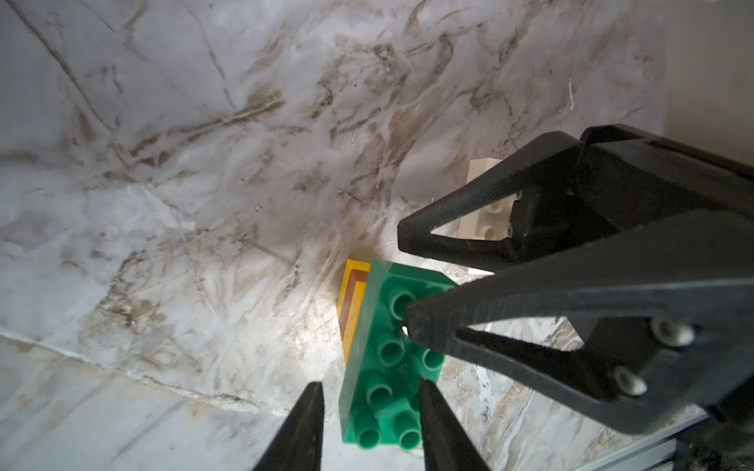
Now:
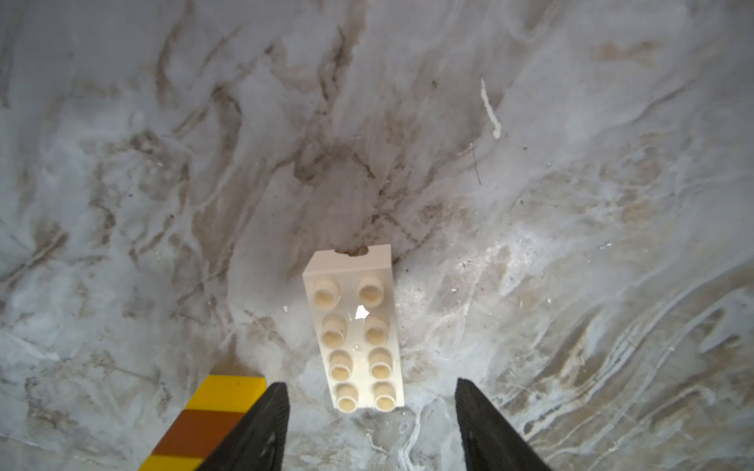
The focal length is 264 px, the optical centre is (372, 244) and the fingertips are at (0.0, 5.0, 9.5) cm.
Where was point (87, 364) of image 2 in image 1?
[225, 237]
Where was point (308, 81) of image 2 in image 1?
[493, 49]
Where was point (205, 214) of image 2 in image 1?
[404, 113]
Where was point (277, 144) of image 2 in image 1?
[466, 79]
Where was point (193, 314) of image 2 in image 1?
[360, 195]
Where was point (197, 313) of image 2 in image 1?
[363, 194]
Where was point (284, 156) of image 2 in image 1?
[467, 88]
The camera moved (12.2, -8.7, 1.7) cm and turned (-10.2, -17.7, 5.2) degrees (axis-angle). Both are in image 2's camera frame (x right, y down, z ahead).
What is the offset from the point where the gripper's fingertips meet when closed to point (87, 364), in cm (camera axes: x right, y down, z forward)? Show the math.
In image 1: (225, 237)
Lens distortion: small
Without the rotation = (225, 237) rotated by (10.2, 17.7, -5.2) degrees = (315, 201)
Shift in x = 315 - 87 = 228 px
Pixels from centre = 315 - 372 = -57 px
Depth = (focal length × move right - pixels from centre × move ahead) / shift = (264 × 12.2 - (-57) × 1.7) / 228 = (3220.8 - (-96.9)) / 228 = 3317.7 / 228 = 14.6 cm
Right of the camera ≈ -15.8 cm
Down from the camera ≈ 6.1 cm
Offset = (right, down, depth) - fingertips = (-15.8, 6.1, 14.6) - (0.0, 5.0, 9.5) = (-15.8, 1.1, 5.1) cm
Between the fingers? no
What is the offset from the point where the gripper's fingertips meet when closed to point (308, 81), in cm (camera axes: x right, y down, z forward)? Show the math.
In image 1: (493, 49)
Lens distortion: small
Without the rotation = (493, 49) rotated by (10.2, 17.7, -5.2) degrees = (623, -123)
Shift in x = 623 - 308 = 315 px
Pixels from centre = 623 - 372 = 251 px
Depth = (focal length × move right - pixels from centre × move ahead) / shift = (264 × 12.2 - 251 × 1.7) / 315 = (3220.8 - 426.7) / 315 = 2794.1 / 315 = 8.9 cm
Right of the camera ≈ -2.2 cm
Down from the camera ≈ -5.1 cm
Offset = (right, down, depth) - fingertips = (-2.2, -5.1, 8.9) - (0.0, 5.0, 9.5) = (-2.2, -10.1, -0.6) cm
Between the fingers? no
